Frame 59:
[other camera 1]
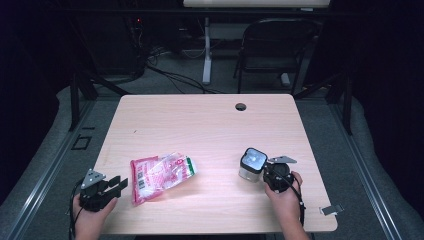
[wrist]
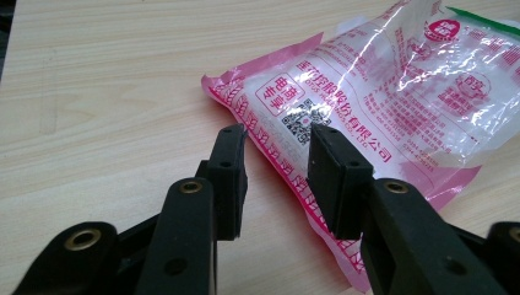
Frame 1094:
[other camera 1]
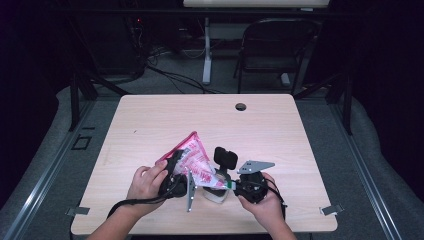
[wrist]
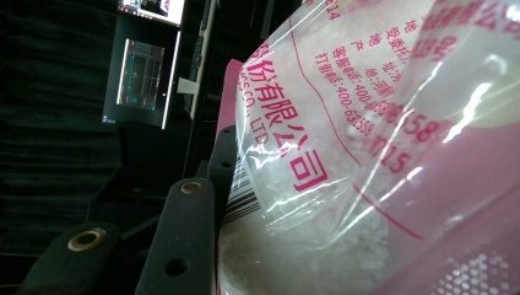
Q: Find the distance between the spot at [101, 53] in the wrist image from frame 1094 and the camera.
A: 179.5 centimeters
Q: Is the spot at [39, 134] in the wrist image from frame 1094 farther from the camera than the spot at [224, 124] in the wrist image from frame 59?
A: yes
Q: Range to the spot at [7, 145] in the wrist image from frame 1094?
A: 177.5 centimeters
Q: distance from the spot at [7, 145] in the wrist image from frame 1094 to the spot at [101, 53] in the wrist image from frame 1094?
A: 87.6 centimeters
